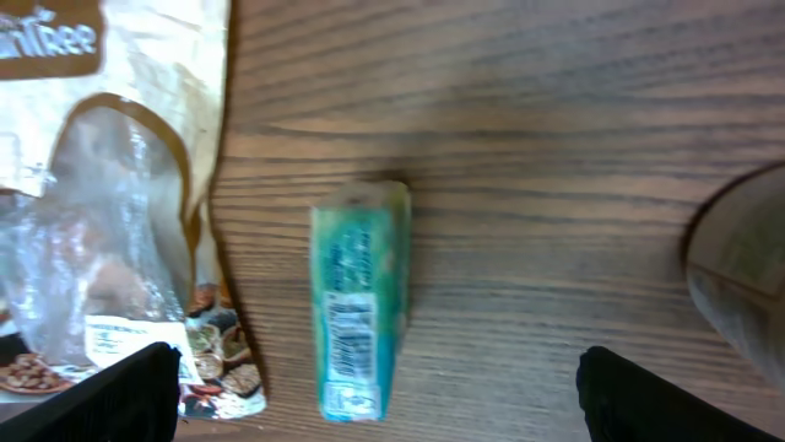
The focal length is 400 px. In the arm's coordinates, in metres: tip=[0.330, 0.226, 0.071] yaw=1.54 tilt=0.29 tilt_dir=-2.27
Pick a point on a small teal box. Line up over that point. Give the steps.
Small teal box: pixel (356, 295)
Where the gripper would land: (431, 257)
Offset right in the image ≈ -0.016 m
Offset up in the image ≈ 0.004 m
Image right, in the arm's axes = (cos(yaw), sin(yaw)) = (cos(1.54), sin(1.54)) = (0.031, 1.000)
Image up, in the arm's axes = (-sin(yaw), cos(yaw)) = (-1.000, 0.031)
Move = offset right · image right + offset up · image up = -0.016 · (0.031, 1.000) + 0.004 · (-1.000, 0.031) = (-0.004, -0.016) m
Target = tip + move = (0.330, 0.226) + (-0.004, -0.016) = (0.326, 0.210) m
Distance to move = √((-0.004)² + (-0.016)²) = 0.016 m
Already lined up (within 0.02 m)? 0.016 < 0.02, so yes
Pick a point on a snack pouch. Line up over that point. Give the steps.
Snack pouch: pixel (111, 183)
Where the gripper would land: (431, 257)
Offset right in the image ≈ -0.131 m
Offset up in the image ≈ 0.029 m
Image right, in the arm's axes = (cos(yaw), sin(yaw)) = (cos(1.54), sin(1.54)) = (0.031, 1.000)
Image up, in the arm's axes = (-sin(yaw), cos(yaw)) = (-1.000, 0.031)
Move = offset right · image right + offset up · image up = -0.131 · (0.031, 1.000) + 0.029 · (-1.000, 0.031) = (-0.033, -0.130) m
Target = tip + move = (0.330, 0.226) + (-0.033, -0.130) = (0.297, 0.096) m
Distance to move = √((-0.033)² + (-0.130)²) = 0.134 m
Already lined up (within 0.02 m)? 0.134 ≥ 0.02, so no
